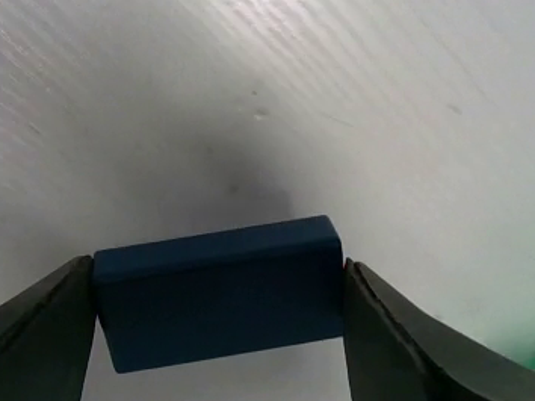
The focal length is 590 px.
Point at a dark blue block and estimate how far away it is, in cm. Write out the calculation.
Pixel: (250, 289)
Opposite edges: (98, 314), (340, 275)
Size in the image = sqrt((340 - 98)^2 + (314 - 275)^2) = 245 px
Physical size: about 5.7 cm
Distance from the camera = focal length * physical size / size in the image = 590 * 5.7 / 245 = 13.7 cm
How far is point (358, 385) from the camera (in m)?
0.12
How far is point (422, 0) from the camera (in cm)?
16.1
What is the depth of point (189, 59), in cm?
15.8
